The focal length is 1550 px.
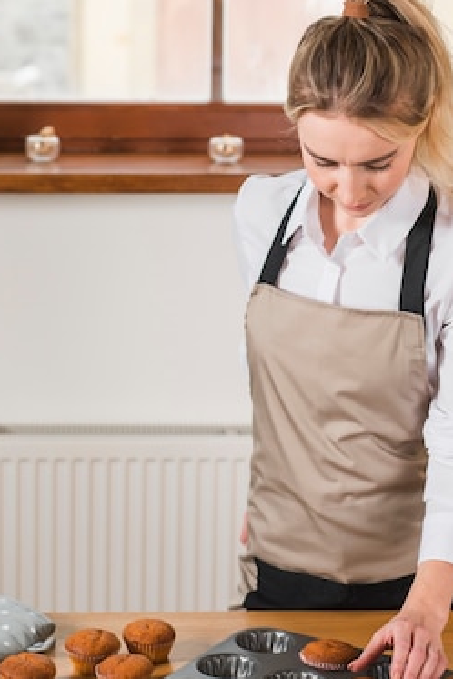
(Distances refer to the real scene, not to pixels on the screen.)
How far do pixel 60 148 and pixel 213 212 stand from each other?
401 millimetres

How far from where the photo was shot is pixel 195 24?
3397 mm

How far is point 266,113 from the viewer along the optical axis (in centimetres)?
339

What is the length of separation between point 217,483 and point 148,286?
1.43 feet

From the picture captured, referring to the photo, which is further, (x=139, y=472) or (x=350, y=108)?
(x=139, y=472)

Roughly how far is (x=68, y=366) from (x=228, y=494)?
43cm

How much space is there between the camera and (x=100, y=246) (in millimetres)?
3235

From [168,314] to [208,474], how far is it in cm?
35

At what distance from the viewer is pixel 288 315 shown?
220 centimetres

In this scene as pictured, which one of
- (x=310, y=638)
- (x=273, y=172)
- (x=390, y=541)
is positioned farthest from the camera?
(x=273, y=172)

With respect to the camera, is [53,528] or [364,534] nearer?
[364,534]

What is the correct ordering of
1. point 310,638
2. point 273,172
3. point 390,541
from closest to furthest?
point 310,638, point 390,541, point 273,172

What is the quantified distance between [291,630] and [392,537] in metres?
0.32

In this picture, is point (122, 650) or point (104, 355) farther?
point (104, 355)

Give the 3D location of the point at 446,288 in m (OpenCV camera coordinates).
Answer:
(0.30, -0.07, 2.09)

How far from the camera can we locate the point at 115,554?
128 inches

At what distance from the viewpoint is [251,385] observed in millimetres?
2311

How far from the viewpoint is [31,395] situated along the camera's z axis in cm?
330

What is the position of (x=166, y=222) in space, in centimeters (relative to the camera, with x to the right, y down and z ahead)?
(-13, -24, 323)

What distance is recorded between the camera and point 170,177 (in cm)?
307

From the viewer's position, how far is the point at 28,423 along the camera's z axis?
3312 millimetres

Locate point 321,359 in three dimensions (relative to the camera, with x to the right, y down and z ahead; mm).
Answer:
(132, 28, 2163)

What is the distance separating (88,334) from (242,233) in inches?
39.6
